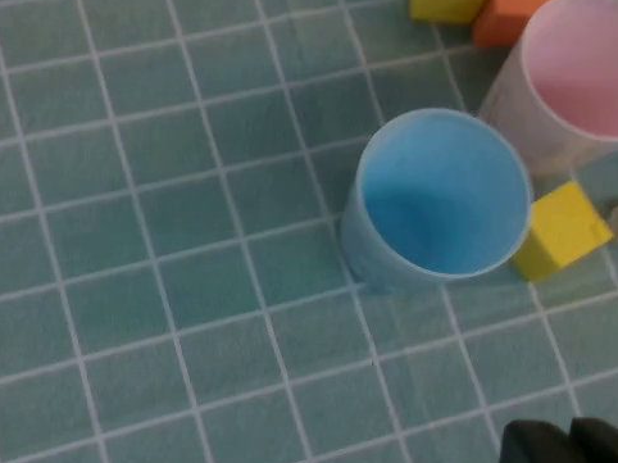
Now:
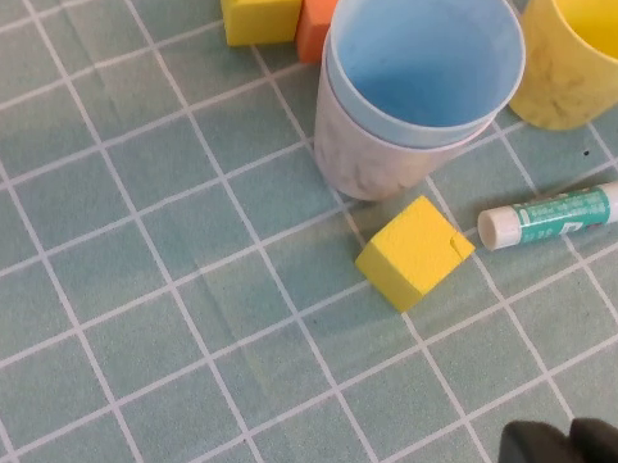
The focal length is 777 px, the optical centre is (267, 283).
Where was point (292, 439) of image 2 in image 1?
[414, 371]
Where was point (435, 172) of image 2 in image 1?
[581, 168]
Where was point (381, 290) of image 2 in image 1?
[513, 258]
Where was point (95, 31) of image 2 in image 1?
out of view
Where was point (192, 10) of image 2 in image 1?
out of view
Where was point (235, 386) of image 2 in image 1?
[371, 316]
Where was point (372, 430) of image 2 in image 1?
[485, 378]
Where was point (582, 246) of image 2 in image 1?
out of view
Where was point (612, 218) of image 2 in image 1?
out of view
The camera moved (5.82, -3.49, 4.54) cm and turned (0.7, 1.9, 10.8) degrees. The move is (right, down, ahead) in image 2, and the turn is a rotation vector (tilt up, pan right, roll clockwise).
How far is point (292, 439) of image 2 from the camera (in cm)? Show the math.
In image 1: (414, 371)
Lens distortion: small
Corrected for the turn = (414, 371) rotated by (-0.7, -1.9, -10.8) degrees = (402, 353)
Parallax in x = 402 − 292 = 110 px
Pixels from centre = 402 − 267 = 135 px
Depth = (focal length × move right − pixels from centre × move ahead) / parallax = (777 × 5.82 − 135 × 4.54) / 110 = (4522.14 − 612.9) / 110 = 3909.24 / 110 = 35.5 cm
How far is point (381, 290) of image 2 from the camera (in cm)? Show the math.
In image 1: (513, 258)
Lens distortion: small
Corrected for the turn = (513, 258) rotated by (-0.7, -1.9, -10.8) degrees = (477, 225)
Parallax in x = 477 − 381 = 96 px
Pixels from centre = 477 − 267 = 210 px
Depth = (focal length × move right − pixels from centre × move ahead) / parallax = (777 × 5.82 − 210 × 4.54) / 96 = (4522.14 − 953.4) / 96 = 3568.74 / 96 = 37.2 cm
